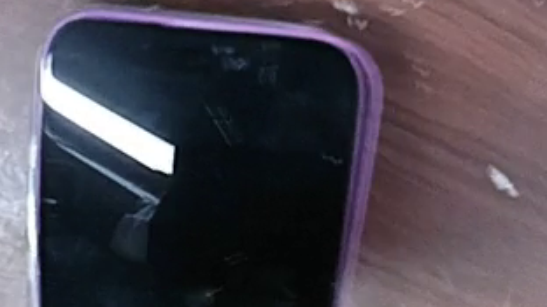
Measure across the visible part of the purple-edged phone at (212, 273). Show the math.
True size: about 7.2 cm
Edge pixels: (35, 262), (345, 282)
Apparent size = sqrt((345 - 35)^2 + (282 - 262)^2) = 311 px
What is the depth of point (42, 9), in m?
0.137
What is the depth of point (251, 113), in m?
0.125
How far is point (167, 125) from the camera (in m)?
0.125
